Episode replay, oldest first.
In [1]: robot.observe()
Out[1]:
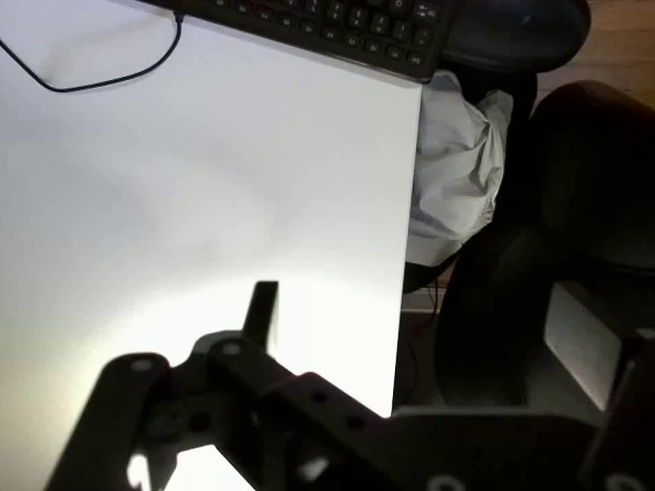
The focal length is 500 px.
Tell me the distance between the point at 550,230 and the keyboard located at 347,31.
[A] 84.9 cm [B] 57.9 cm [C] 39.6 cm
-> C
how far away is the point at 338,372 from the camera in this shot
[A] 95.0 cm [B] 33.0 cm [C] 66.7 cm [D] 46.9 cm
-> C
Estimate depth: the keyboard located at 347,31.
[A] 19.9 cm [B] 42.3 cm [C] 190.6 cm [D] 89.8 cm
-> B
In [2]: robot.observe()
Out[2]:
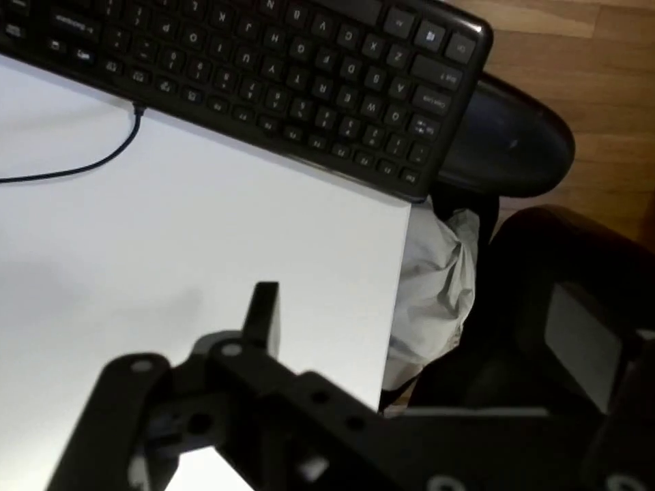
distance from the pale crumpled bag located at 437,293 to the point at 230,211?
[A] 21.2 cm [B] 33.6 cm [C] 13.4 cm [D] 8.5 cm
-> B
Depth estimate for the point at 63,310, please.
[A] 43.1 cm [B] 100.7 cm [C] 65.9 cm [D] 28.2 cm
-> A
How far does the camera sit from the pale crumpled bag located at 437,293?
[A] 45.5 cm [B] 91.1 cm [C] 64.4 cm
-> C
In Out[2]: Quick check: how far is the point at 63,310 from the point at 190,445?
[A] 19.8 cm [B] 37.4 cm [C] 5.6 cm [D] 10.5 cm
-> B
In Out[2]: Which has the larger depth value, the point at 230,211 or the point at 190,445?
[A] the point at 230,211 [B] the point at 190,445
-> A
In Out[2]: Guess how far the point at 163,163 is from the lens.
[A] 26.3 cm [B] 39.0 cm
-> B
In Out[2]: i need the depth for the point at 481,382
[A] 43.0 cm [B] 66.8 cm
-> B
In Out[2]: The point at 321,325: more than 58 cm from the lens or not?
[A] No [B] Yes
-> A
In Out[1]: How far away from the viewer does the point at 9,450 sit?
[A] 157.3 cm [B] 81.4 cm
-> B
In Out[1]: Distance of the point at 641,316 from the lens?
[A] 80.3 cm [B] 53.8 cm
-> B
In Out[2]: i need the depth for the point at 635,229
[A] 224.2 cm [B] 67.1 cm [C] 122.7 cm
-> C
